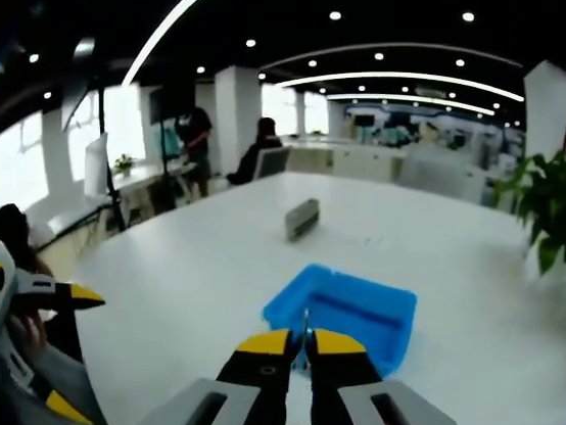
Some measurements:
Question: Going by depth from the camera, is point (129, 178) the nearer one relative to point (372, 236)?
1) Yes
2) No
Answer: 2

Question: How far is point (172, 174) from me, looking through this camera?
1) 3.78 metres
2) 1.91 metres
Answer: 2

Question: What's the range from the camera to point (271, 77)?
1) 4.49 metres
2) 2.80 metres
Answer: 1

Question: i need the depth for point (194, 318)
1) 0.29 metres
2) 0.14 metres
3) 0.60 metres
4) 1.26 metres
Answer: 1

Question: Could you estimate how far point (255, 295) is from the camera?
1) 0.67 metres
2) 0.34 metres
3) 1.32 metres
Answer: 2

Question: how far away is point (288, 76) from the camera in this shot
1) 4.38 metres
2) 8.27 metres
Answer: 1

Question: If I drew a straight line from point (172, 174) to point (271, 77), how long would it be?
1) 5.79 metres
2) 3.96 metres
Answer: 2

